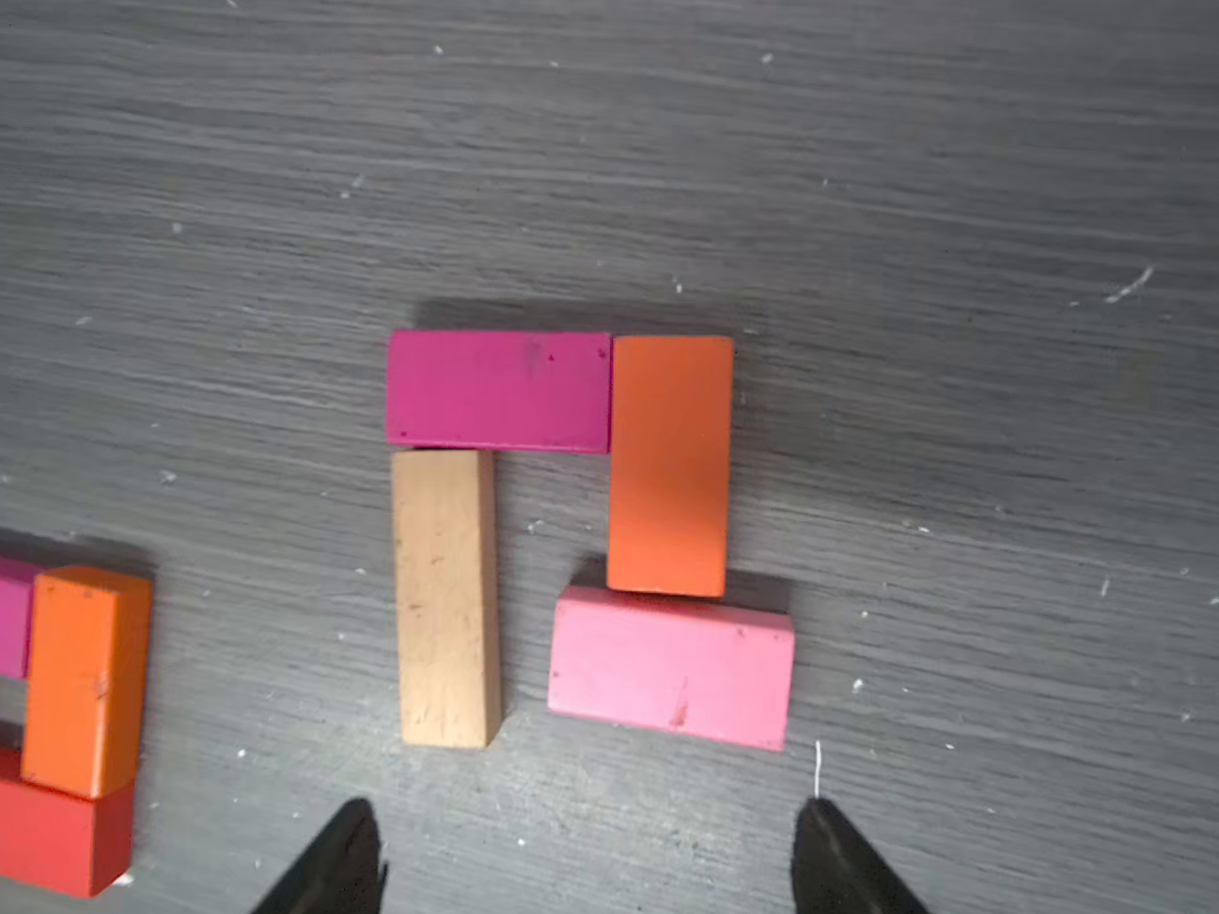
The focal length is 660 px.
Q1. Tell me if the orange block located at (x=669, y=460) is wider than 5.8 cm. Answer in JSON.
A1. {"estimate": false}

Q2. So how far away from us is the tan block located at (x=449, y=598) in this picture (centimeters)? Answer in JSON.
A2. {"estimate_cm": 17.3}

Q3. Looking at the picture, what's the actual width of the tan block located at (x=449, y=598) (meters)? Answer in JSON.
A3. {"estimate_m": 0.027}

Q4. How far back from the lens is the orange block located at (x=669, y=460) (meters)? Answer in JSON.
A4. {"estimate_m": 0.161}

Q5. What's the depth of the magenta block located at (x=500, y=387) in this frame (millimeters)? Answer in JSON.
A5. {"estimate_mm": 168}

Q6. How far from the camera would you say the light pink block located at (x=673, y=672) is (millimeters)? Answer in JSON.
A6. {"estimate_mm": 164}

